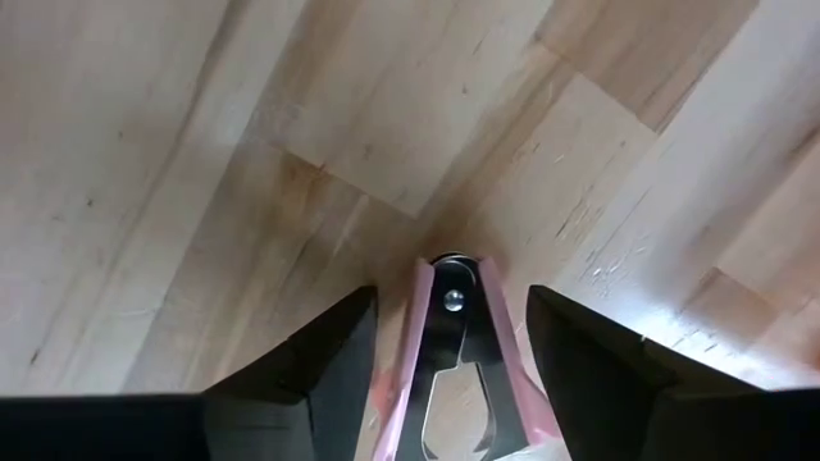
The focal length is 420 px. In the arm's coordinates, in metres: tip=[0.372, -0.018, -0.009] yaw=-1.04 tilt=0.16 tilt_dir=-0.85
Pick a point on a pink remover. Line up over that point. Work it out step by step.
Pink remover: at (451, 365)
Spot straight below the gripper: (458, 300)
Gap right in the picture: about -0.004 m
Gap up in the picture: about -0.013 m
Picture right, in the arm's axes = (cos(yaw), sin(yaw)) = (cos(-1.04), sin(-1.04)) = (0.506, -0.862)
Picture up, in the arm's axes = (-sin(yaw), cos(yaw)) = (0.862, 0.506)
Move = gap right * picture right + gap up * picture up = -0.004 * (0.506, -0.862) + (-0.013) * (0.862, 0.506) = (-0.013, -0.003) m
Target = tip + move = (0.372, -0.018) + (-0.013, -0.003) = (0.359, -0.021) m
Distance to move = sqrt((-0.013)^2 + (-0.003)^2) = 0.013 m
Lined up before moving (within 0.02 m)? 0.013 < 0.02, so yes
